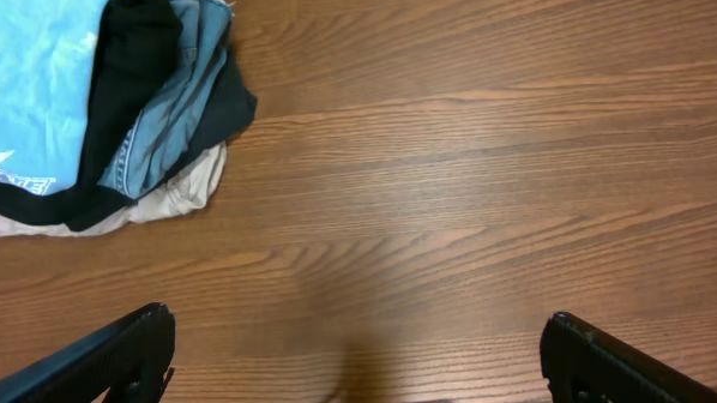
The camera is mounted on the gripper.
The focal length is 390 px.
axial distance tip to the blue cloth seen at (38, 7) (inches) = 10.3
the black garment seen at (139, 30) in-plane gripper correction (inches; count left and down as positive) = [7.1, -1.9]
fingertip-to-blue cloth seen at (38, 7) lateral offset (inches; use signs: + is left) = 9.9
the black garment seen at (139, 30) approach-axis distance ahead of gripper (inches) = 10.6
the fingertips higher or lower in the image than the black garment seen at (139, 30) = lower
